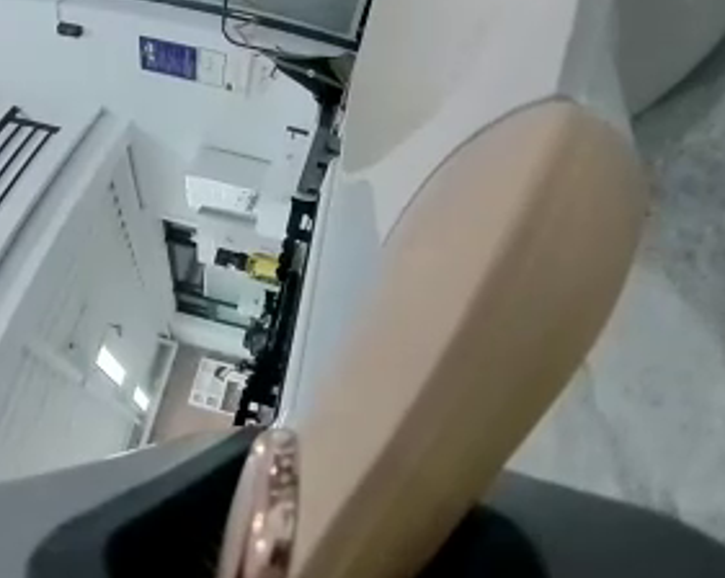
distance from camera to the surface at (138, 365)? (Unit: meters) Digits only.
4.544
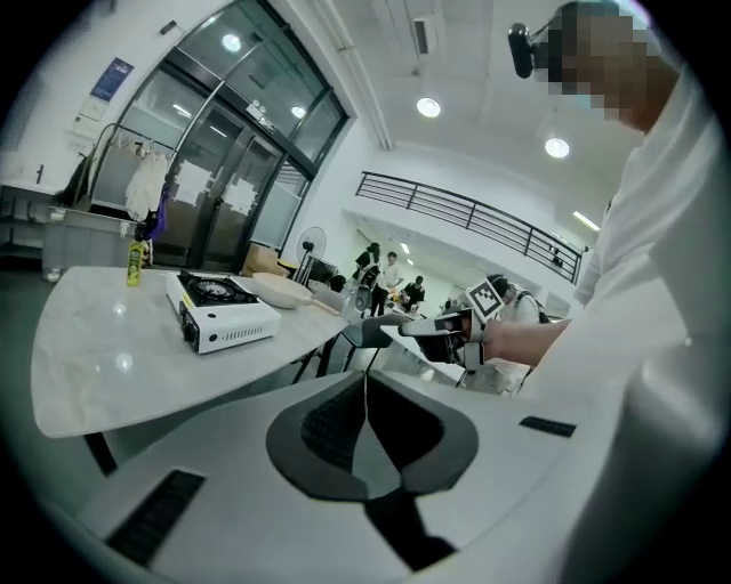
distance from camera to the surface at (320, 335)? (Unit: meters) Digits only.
0.673
